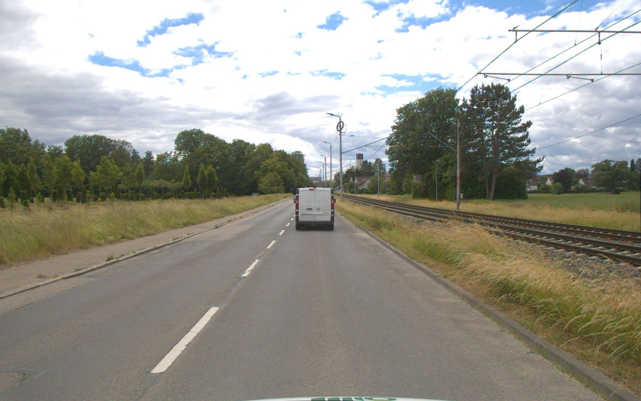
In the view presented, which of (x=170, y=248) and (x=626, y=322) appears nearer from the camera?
(x=626, y=322)

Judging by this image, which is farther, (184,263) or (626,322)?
(184,263)

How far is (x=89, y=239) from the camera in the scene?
56.1ft

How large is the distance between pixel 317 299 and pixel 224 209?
120 ft

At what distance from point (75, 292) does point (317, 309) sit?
4.83 meters

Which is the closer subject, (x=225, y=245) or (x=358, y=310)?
(x=358, y=310)

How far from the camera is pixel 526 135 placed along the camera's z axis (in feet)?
249

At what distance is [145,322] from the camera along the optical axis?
690 cm

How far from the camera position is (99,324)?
694 cm

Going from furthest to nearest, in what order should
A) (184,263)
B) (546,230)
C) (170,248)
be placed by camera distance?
(546,230) → (170,248) → (184,263)

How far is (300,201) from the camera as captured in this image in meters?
24.6

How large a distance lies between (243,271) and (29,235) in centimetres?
655

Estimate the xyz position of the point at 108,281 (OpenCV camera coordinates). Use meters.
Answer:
(-4.31, 1.59, 10.69)

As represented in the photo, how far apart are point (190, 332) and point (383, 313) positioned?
2662mm

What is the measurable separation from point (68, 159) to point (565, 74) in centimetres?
5196

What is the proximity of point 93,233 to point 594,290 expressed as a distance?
53.2 feet

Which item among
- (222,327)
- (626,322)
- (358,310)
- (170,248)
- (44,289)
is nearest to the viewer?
(626,322)

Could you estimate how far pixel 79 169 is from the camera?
184ft

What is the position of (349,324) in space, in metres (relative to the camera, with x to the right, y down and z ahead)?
(0.29, 1.51, 6.75)

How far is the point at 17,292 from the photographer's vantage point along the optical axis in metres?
9.19

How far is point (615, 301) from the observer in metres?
4.87

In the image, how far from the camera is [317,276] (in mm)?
10728

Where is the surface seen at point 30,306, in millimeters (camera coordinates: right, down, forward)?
(-4609, 1620, 8414)
